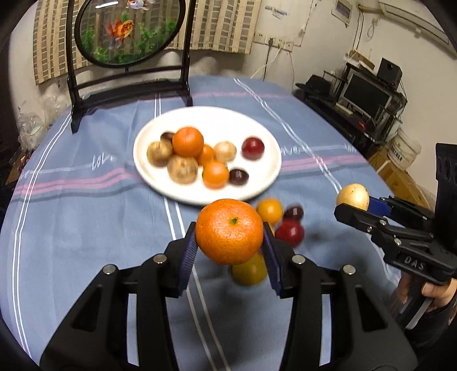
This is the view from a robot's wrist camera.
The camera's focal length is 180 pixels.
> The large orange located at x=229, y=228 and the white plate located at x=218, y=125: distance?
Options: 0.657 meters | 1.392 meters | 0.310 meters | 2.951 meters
0.310 meters
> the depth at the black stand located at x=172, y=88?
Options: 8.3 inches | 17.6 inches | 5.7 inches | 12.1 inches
17.6 inches
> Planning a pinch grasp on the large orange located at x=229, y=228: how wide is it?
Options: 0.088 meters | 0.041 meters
0.041 meters
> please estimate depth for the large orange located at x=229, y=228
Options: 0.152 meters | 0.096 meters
0.096 meters
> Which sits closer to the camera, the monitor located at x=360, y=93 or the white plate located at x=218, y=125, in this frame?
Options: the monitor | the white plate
the white plate
